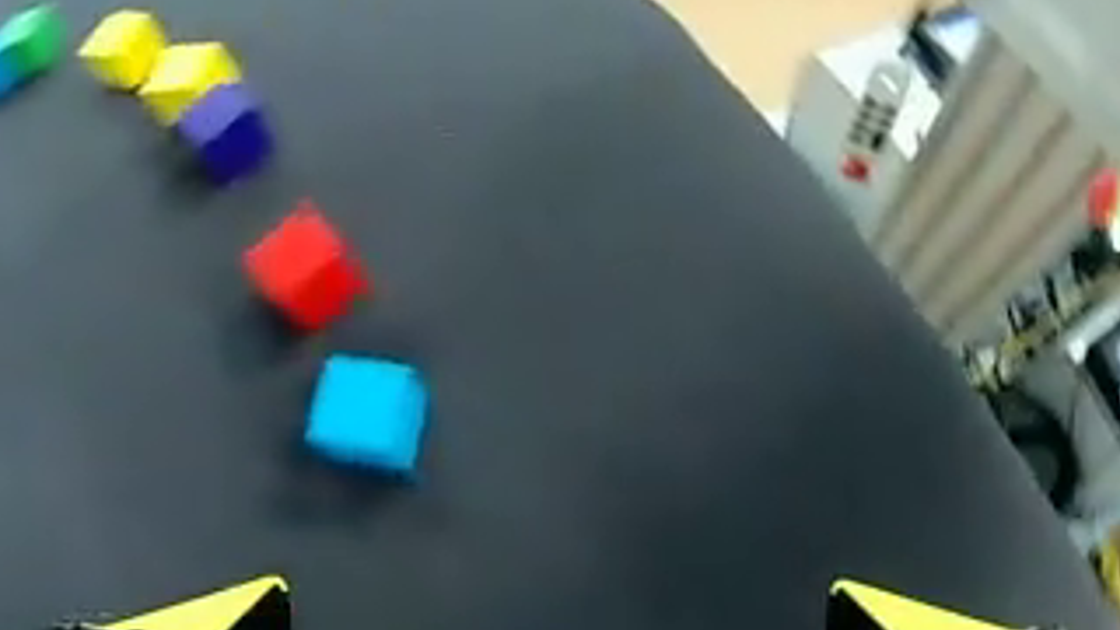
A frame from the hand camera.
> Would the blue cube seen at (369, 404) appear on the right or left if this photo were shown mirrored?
right
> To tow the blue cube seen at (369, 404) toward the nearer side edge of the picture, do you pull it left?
yes
